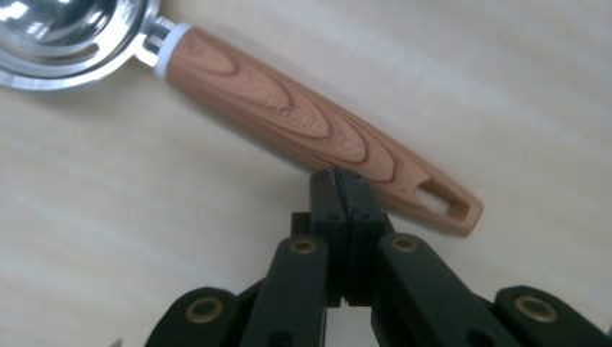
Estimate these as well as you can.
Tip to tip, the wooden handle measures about 14.3cm.
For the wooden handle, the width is 2.6cm.
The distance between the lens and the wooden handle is 12.5cm.
